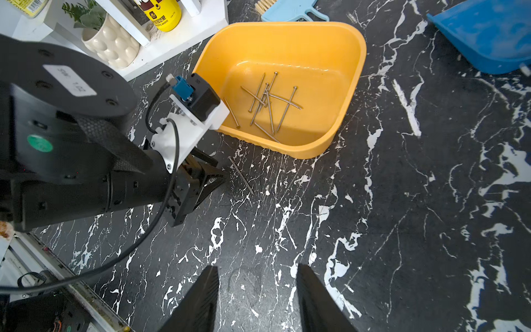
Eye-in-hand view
[request] Check: the shallow yellow-orange plastic tub seen at (316, 53) lies to the left of the end effector? True or false?
[reply] False.
[request] Gripper vs the shallow yellow-orange plastic tub seen at (316, 53) in the camera picture: move up or move down to point straight at it?
[reply] Go up to aim at the shallow yellow-orange plastic tub seen at (316, 53).
[request] So how far away from us is the shallow yellow-orange plastic tub seen at (316, 53) in this picture in cm?
[reply] Somewhere near 27.3 centimeters.
